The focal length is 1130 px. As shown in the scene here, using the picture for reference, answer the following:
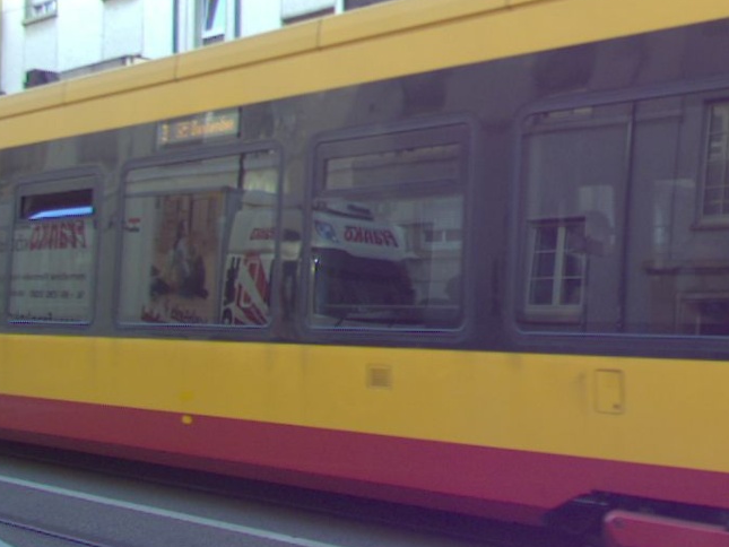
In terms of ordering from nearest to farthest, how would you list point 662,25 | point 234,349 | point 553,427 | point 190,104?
point 662,25, point 553,427, point 234,349, point 190,104

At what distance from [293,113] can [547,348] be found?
8.77 ft

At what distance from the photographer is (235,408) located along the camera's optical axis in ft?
26.0

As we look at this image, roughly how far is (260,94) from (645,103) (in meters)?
3.22

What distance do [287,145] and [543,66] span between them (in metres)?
2.25

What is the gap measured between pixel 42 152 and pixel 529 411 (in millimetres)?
5882

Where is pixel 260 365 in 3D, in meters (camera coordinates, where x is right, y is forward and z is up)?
(-0.65, 7.71, -0.59)

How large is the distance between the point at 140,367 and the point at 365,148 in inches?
111

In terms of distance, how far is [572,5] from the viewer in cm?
587

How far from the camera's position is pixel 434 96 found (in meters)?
6.64

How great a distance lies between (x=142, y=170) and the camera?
916 cm

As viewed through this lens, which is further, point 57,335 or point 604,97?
point 57,335

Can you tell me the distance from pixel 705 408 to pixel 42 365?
641cm

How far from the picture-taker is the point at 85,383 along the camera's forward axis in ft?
31.0

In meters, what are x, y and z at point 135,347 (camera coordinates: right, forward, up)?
(-1.65, 8.88, -0.53)

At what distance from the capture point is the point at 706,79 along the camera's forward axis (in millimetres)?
5207

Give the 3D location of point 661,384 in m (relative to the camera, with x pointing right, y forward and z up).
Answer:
(1.41, 5.23, -0.52)

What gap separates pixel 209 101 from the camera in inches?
330

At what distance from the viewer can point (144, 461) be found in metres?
8.97

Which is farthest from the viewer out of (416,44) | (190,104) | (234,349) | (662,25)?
(190,104)

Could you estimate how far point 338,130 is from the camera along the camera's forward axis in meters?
7.35

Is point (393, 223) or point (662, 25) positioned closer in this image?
point (662, 25)

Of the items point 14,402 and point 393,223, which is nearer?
point 393,223
